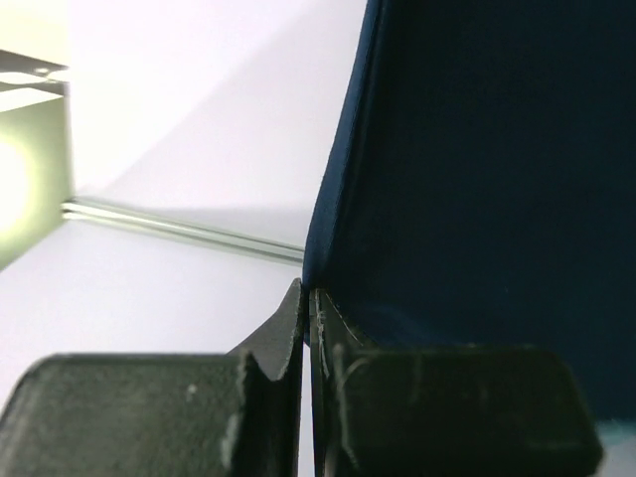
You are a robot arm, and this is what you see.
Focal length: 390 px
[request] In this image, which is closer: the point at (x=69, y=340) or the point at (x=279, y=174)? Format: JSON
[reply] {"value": "point at (x=69, y=340)"}
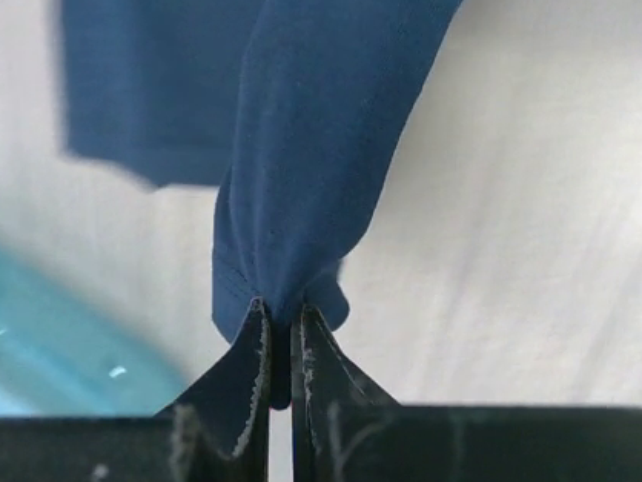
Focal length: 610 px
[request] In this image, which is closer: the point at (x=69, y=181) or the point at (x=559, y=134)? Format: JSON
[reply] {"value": "point at (x=559, y=134)"}
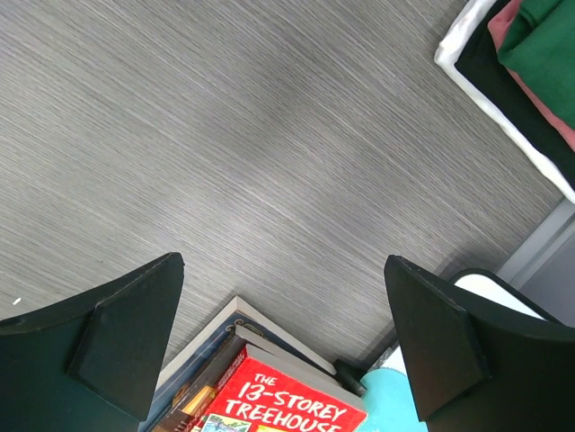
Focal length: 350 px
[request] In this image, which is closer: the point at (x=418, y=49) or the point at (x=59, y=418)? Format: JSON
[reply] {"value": "point at (x=59, y=418)"}
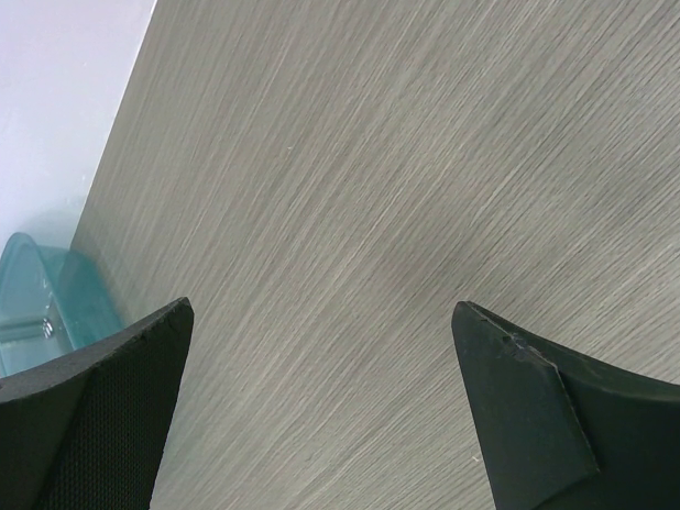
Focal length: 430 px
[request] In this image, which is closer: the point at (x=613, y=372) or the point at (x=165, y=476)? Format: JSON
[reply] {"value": "point at (x=613, y=372)"}
